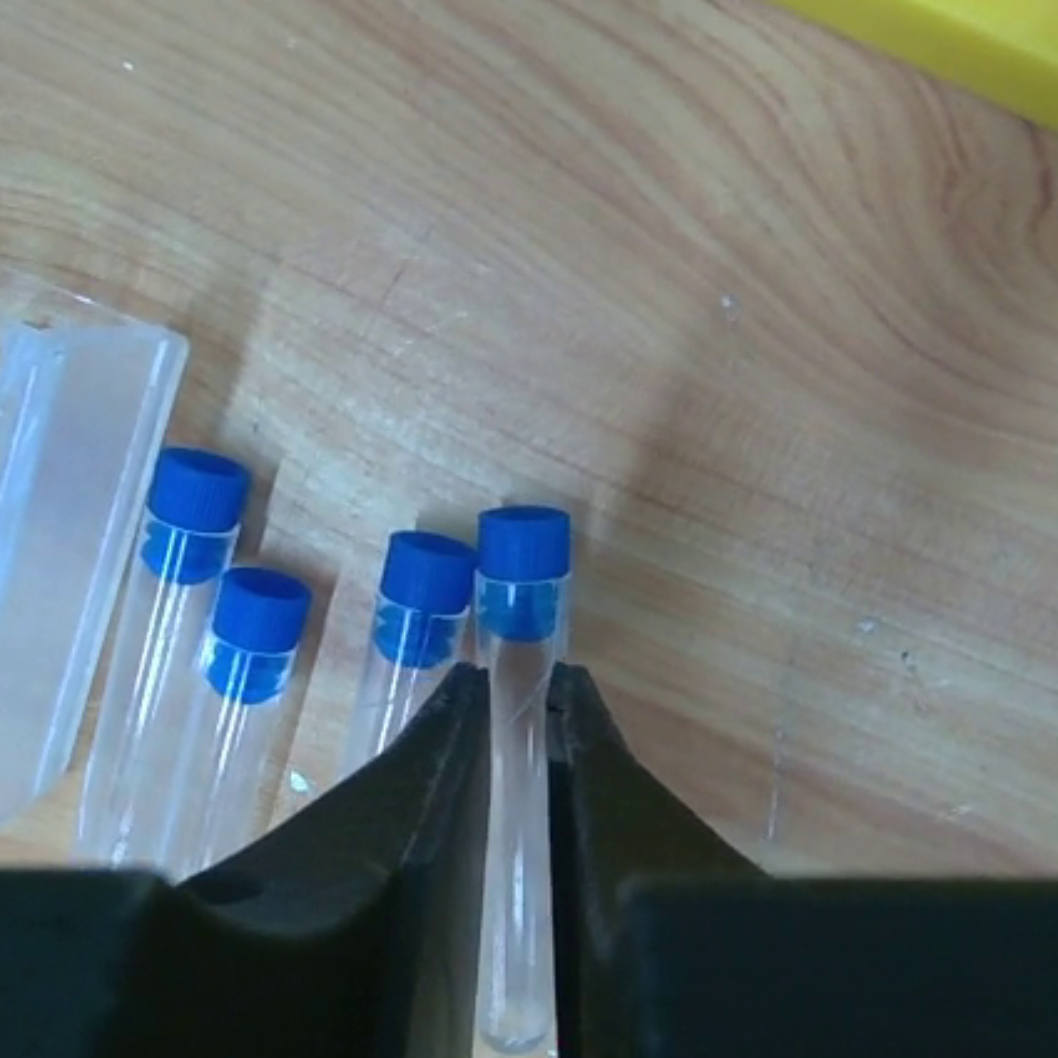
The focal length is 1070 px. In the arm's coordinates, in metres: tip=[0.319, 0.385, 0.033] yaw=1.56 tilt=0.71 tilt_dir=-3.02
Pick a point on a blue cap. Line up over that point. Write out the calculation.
Blue cap: at (526, 533)
Spot straight below the gripper: (532, 674)
Gap right in the picture ~ 0.001 m
Gap up in the picture ~ 0.022 m
Picture right, in the arm's axes = (cos(yaw), sin(yaw)) = (cos(1.56), sin(1.56)) = (0.011, 1.000)
Picture up, in the arm's axes = (-sin(yaw), cos(yaw)) = (-1.000, 0.011)
Move = gap right * picture right + gap up * picture up = 0.001 * (0.011, 1.000) + 0.022 * (-1.000, 0.011) = (-0.022, 0.001) m
Target = tip + move = (0.319, 0.385) + (-0.022, 0.001) = (0.297, 0.386) m
Distance to move = sqrt((-0.022)**2 + 0.001**2) = 0.022 m
Lined up before moving (within 0.02 m)? 0.022 >= 0.02, so no
